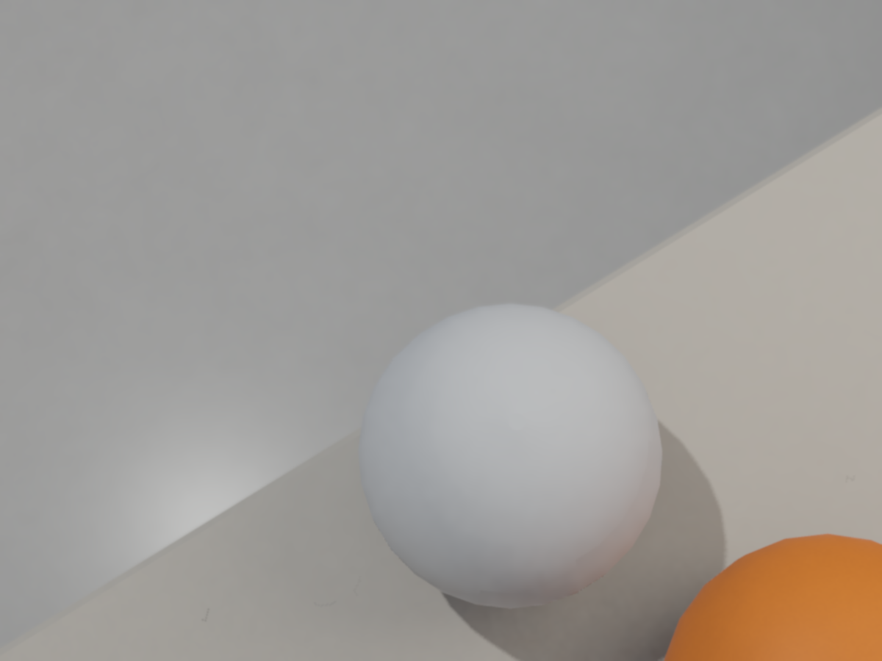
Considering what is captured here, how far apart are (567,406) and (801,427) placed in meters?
0.092

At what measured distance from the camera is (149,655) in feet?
1.048

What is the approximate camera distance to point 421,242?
1.152 metres

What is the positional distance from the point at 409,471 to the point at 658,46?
3.257 ft

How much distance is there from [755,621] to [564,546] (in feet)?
0.132

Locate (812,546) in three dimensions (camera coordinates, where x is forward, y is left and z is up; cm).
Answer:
(27.8, -7.7, -4.5)

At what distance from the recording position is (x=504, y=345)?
0.276 m

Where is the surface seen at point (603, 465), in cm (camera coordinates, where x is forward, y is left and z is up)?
(27.0, -3.3, -2.7)

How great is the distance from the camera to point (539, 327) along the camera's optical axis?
0.922ft

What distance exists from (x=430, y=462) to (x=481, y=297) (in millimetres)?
870

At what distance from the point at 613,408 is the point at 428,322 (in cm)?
85.9

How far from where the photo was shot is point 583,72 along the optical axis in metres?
1.196

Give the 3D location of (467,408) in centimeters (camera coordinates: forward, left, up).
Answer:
(26.9, -0.5, -1.6)

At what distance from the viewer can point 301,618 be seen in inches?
12.66

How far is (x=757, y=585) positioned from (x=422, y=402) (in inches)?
3.03

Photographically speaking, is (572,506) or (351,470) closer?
(572,506)

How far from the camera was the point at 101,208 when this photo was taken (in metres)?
1.162

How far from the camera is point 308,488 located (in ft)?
1.084

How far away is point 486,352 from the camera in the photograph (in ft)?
0.903

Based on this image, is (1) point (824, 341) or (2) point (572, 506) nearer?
(2) point (572, 506)

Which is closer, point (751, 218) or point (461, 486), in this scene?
point (461, 486)
